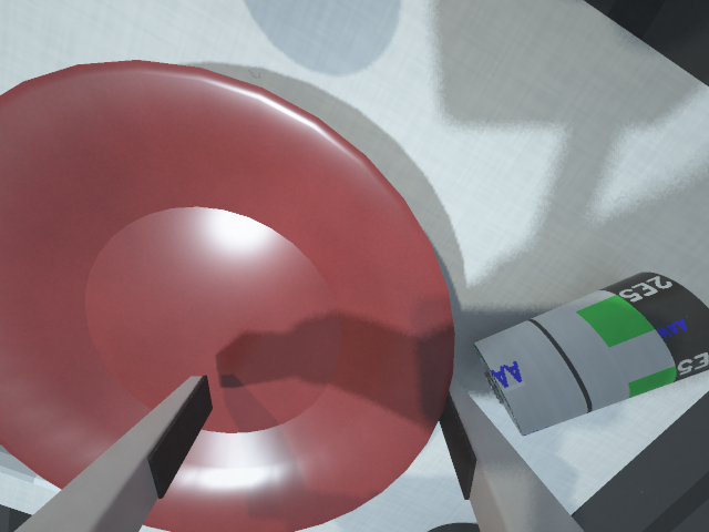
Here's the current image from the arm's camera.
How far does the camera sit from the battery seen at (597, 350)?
9.2 centimetres

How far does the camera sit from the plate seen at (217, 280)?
11.5 centimetres

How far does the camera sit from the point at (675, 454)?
14.3 centimetres

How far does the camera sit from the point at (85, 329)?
12.2 centimetres

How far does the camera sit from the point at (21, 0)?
9.2 centimetres

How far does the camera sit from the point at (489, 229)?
11.0 centimetres

